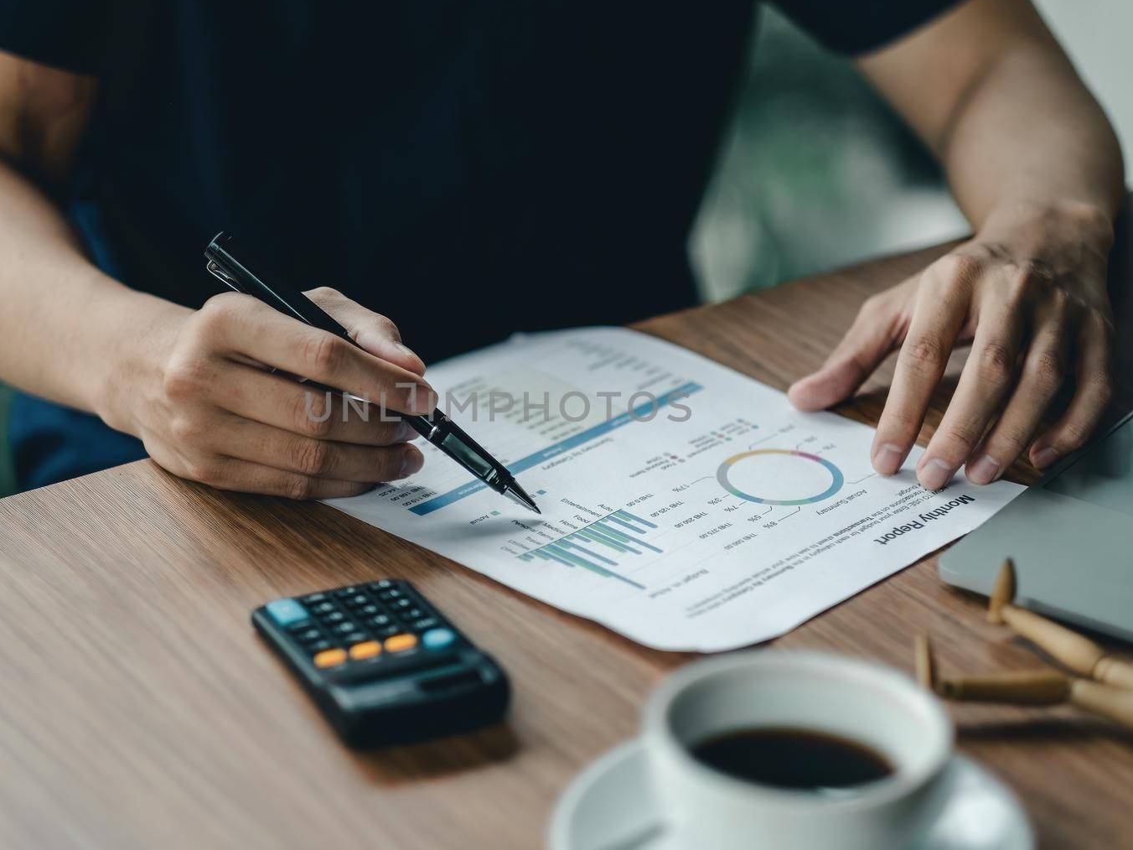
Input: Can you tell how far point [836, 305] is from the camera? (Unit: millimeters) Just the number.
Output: 834
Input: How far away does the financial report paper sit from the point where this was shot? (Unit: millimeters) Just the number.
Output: 677
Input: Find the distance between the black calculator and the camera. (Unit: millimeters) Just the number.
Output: 562
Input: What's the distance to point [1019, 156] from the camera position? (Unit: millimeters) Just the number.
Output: 875
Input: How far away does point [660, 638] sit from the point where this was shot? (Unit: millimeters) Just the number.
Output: 587
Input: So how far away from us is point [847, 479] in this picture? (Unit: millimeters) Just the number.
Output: 681
